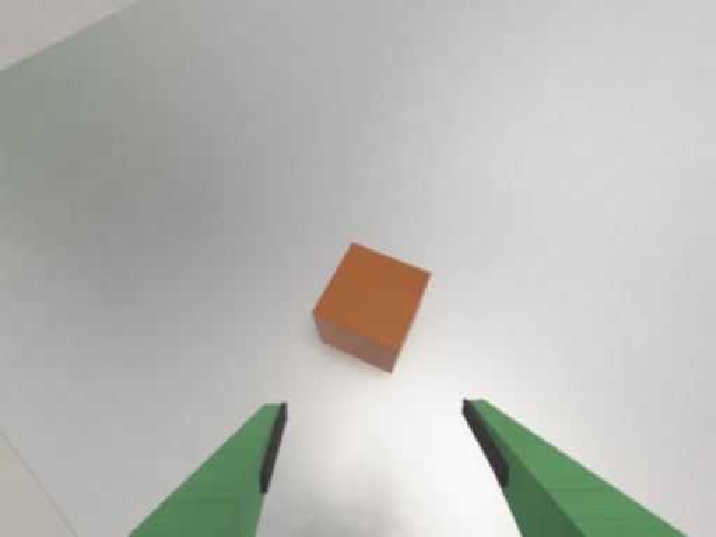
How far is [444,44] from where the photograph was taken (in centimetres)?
43.7

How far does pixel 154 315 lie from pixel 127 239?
0.259 ft

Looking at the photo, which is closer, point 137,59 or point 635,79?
point 635,79

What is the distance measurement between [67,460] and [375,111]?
1.239ft

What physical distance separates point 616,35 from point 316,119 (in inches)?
14.90

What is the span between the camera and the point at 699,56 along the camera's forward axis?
16.44 inches

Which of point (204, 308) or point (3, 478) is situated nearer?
point (204, 308)

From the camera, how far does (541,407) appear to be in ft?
0.785

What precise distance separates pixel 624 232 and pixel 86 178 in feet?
1.568

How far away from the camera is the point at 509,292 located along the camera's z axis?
27.9 cm

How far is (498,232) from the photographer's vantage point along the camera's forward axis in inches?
12.04

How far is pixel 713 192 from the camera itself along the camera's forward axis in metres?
0.323

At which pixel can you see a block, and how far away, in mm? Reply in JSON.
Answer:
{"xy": [371, 306], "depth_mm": 216}

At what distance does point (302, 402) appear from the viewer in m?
0.243

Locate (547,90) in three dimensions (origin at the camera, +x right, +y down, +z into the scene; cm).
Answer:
(20.3, -19.1, 39.3)

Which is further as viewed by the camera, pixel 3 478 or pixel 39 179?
pixel 3 478

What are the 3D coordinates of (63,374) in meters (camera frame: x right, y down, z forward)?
(-0.204, 0.073, 0.254)

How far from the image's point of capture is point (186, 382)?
25.0 cm
